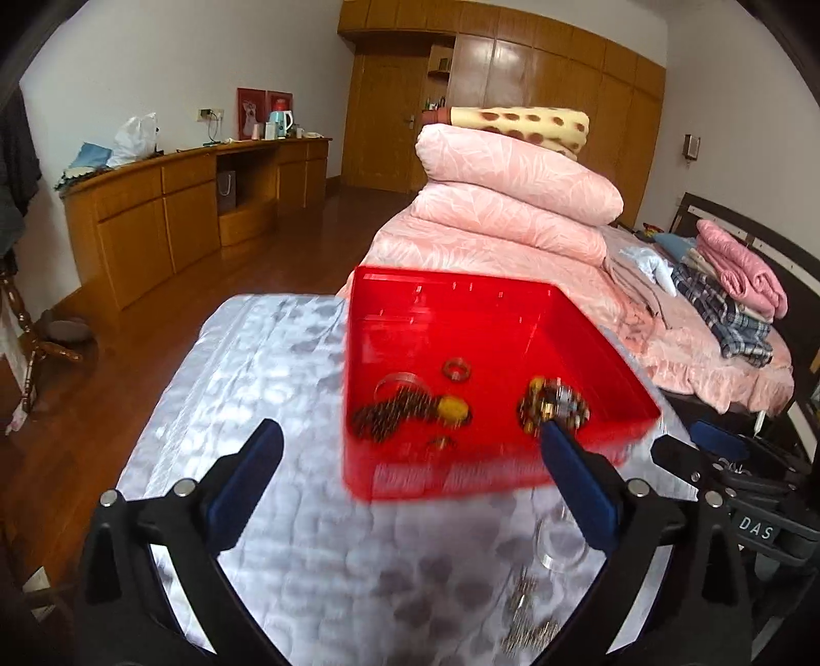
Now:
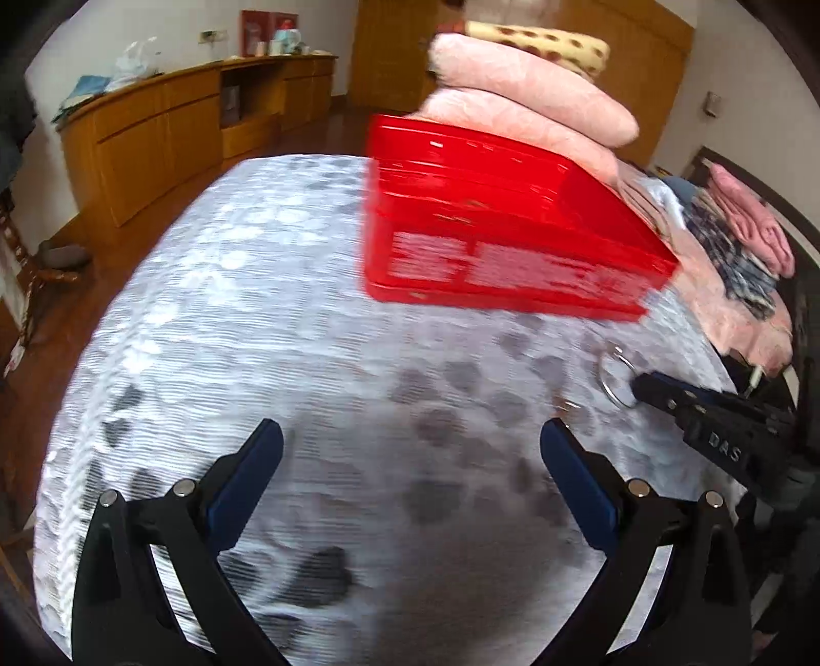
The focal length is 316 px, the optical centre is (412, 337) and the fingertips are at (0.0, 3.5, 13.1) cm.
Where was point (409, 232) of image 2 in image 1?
[388, 464]
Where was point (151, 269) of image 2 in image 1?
[154, 445]
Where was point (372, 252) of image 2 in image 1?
[355, 468]
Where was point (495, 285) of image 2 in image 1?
[468, 486]
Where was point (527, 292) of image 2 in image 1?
[502, 481]
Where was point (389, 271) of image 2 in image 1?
[371, 488]
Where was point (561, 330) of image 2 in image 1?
[533, 505]
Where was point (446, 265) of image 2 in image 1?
[423, 479]
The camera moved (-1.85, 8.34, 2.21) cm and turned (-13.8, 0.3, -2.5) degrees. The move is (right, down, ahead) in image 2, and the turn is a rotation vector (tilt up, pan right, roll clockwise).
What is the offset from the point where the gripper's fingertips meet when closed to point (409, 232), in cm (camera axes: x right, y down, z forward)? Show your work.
In image 1: (388, 464)
Lens distortion: too large to triangulate
Estimated depth ≈ 15.1 cm
Right of the camera ≈ -0.1 cm
Down from the camera ≈ -5.2 cm
From the fingertips = (right, down, depth) - fingertips = (-0.1, -5.2, 15.1) - (0.0, 3.5, 13.1) = (-0.1, -8.7, 2.0) cm
Between the fingers? no
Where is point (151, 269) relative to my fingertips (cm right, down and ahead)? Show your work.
In image 1: (154, 445)
Lens distortion: too large to triangulate
Estimated depth ≈ 17.2 cm
Right of the camera ≈ -19.5 cm
Down from the camera ≈ -5.1 cm
From the fingertips = (right, down, depth) - fingertips = (-19.5, -5.1, 17.2) - (0.0, 3.5, 13.1) = (-19.5, -8.6, 4.1) cm
Between the fingers? no
